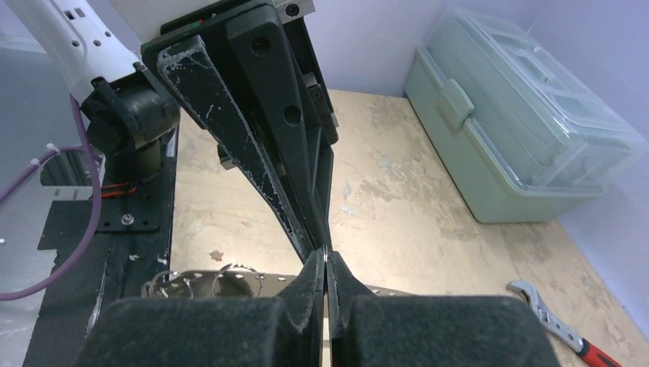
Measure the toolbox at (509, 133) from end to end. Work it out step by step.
Real size ≈ 43.9 cm
Edge pixels: (416, 49), (584, 200)
Size in pixels = √((584 − 416)² + (200 − 49)²) = 226 px
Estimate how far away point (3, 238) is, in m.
0.349
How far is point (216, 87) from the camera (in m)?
0.140
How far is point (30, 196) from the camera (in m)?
0.386
